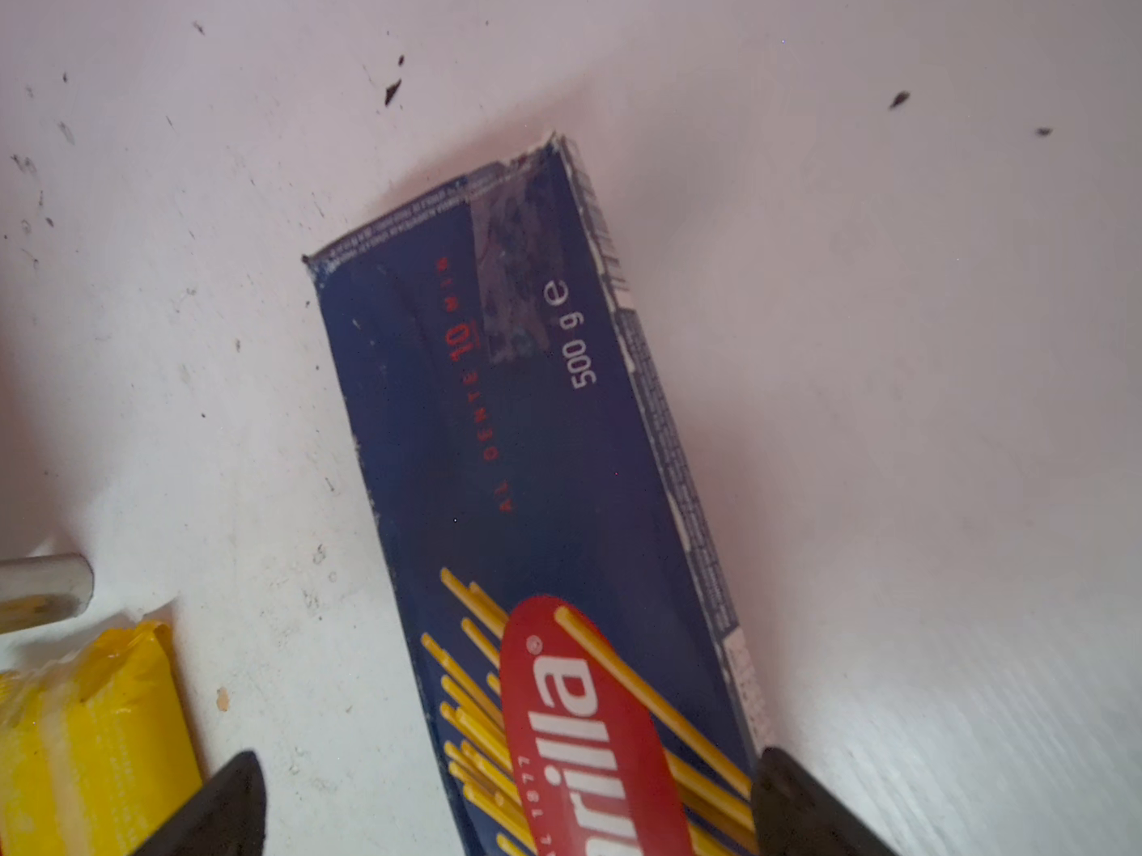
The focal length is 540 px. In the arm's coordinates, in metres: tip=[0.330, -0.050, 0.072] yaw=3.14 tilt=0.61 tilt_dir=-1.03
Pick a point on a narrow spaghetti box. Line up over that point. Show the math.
Narrow spaghetti box: at (592, 705)
Going straight down, the gripper lands at: (526, 731)
Offset right in the picture ~ 0.014 m
Offset up in the picture ~ 0.007 m
Picture right, in the arm's axes = (cos(yaw), sin(yaw)) = (cos(3.14), sin(3.14)) = (-1.000, 0.002)
Picture up, in the arm's axes = (-sin(yaw), cos(yaw)) = (-0.002, -1.000)
Move = offset right * picture right + offset up * picture up = 0.014 * (-1.000, 0.002) + 0.007 * (-0.002, -1.000) = (-0.014, -0.007) m
Goal = tip + move = (0.330, -0.050) + (-0.014, -0.007) = (0.316, -0.057) m
Length of the move = sqrt((-0.014)**2 + (-0.007)**2) = 0.016 m
Lined up to begin with (within 0.02 m)? 0.016 < 0.02, so yes
